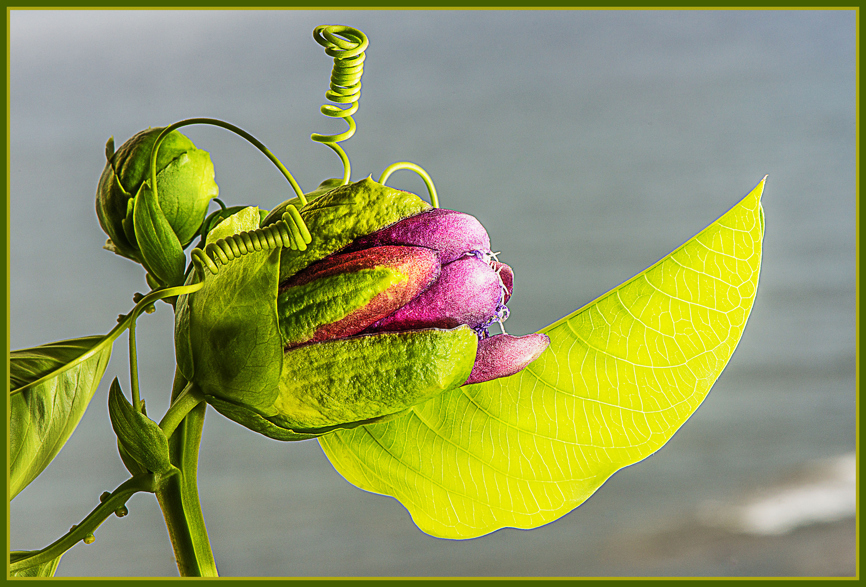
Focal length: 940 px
(1) If I drew a straight line from the large translucent leaf at pixel (x=573, y=396) to the green sepal at pixel (x=371, y=374), how long would it be?
Solution: 5.9 centimeters
(2) Depth estimate for the spot at (x=597, y=445), please.
Solution: 20.0 centimeters
(3) I need the depth offset of the green stem at pixel (x=186, y=486) relative to the spot at (x=443, y=372), please.
Solution: 2.5 centimeters
(4) How far back from the lens is the green sepal at pixel (x=371, y=374)?
Solution: 15.6 centimeters
(5) How far into the scene is the tendril coil at pixel (x=254, y=242), counting from the camera?
Solution: 15.6 centimeters
(6) Quick one: depth of the large translucent leaf at pixel (x=573, y=396)?
Solution: 19.8 centimeters
(7) Could you estimate how far the passion flower bud at pixel (x=349, y=317) is from the camera?
Solution: 15.6 centimeters
(8) Of the two, the spot at (x=41, y=391) and the spot at (x=732, y=293), which one is farther back?
Solution: the spot at (x=732, y=293)
